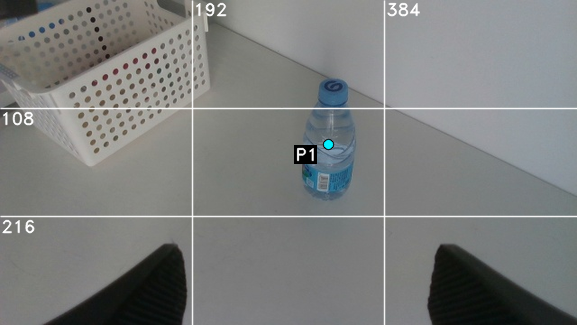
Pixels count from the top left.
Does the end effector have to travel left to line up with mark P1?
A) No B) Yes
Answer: A) No
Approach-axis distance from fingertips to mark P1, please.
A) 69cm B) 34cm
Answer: B) 34cm
